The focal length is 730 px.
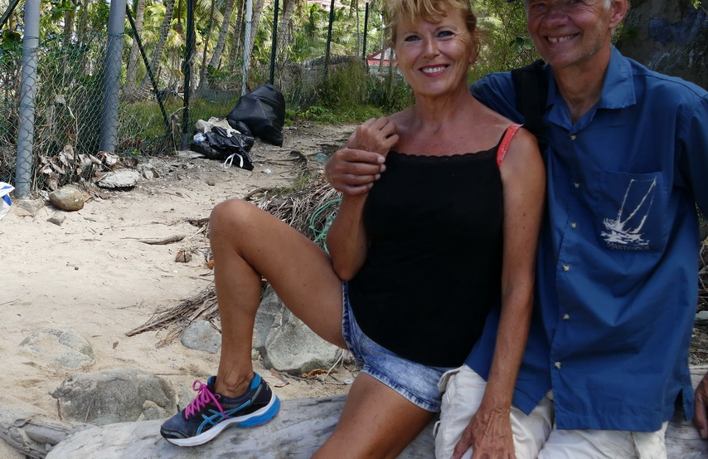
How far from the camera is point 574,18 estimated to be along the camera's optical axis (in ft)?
6.26

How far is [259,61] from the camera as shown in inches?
611

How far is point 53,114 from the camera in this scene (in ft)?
22.3

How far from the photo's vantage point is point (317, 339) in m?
3.95

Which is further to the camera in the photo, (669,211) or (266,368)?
(266,368)

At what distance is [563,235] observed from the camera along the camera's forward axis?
1.89m

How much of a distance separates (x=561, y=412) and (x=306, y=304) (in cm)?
80

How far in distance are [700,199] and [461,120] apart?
25.2 inches

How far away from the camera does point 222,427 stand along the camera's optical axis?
7.27 feet

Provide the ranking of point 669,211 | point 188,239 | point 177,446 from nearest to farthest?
point 669,211 < point 177,446 < point 188,239

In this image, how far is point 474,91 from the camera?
88.3 inches

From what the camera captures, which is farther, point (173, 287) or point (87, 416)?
point (173, 287)

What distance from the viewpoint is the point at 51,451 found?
96.2 inches

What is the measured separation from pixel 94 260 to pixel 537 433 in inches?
167

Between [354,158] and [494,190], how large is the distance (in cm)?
41

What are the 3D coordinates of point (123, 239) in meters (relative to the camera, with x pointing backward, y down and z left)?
(-5.93, 0.08, 1.91)

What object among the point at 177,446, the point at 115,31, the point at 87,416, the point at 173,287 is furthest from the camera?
the point at 115,31

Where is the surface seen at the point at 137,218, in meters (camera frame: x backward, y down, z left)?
(-6.55, -0.10, 1.98)

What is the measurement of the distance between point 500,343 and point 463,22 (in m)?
0.91

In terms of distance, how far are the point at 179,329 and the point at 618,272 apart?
2975 mm

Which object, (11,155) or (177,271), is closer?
(177,271)

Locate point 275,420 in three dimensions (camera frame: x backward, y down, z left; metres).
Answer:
(-2.25, 0.58, 0.24)

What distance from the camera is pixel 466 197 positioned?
194 cm
